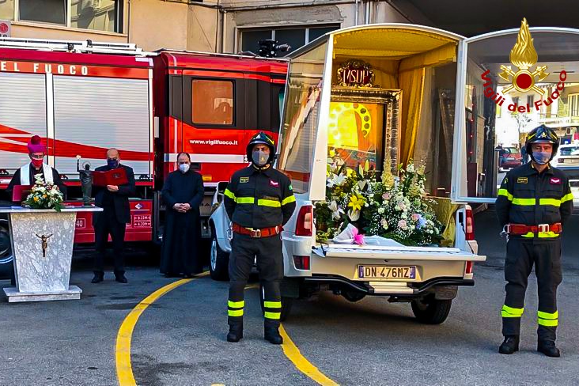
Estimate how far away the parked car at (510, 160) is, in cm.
883.6
